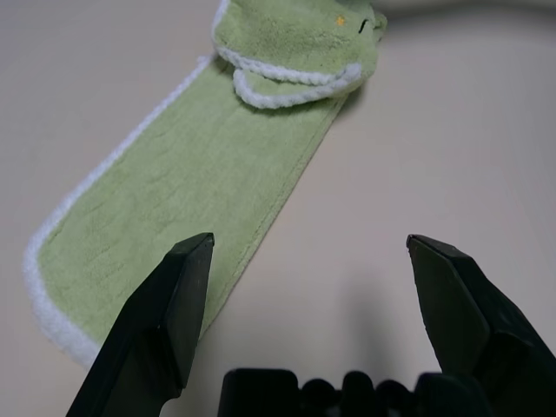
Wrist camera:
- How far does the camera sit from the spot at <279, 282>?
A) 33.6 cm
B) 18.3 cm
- B) 18.3 cm
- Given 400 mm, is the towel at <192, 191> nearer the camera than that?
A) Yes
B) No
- A) Yes
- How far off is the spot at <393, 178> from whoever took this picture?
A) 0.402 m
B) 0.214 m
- B) 0.214 m
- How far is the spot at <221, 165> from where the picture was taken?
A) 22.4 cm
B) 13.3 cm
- A) 22.4 cm
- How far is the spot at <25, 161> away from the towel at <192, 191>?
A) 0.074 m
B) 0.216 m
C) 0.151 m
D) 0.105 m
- C) 0.151 m
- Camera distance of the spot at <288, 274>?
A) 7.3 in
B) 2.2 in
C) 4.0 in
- A) 7.3 in
